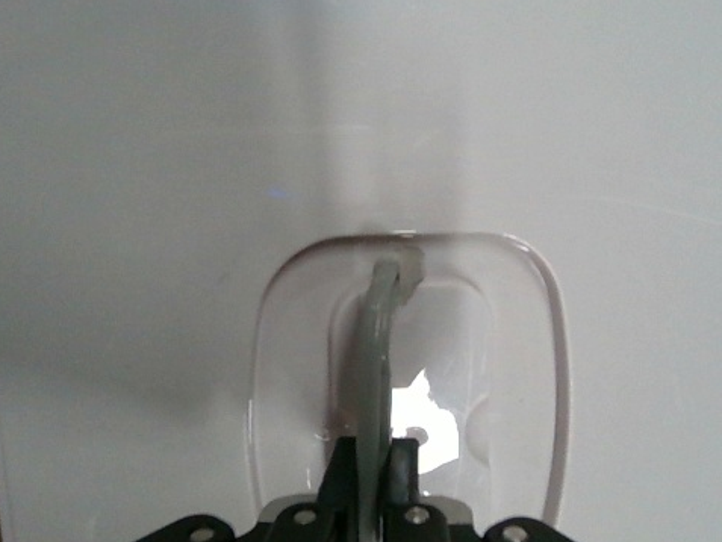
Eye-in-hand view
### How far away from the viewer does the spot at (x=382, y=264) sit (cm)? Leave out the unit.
17.8

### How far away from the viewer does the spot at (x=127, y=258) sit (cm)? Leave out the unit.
17.2

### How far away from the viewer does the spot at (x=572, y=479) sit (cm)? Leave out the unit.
19.4

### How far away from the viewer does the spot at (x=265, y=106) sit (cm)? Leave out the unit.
16.8

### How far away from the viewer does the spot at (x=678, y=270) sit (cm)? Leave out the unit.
18.3

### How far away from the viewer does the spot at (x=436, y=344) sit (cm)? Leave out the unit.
18.5

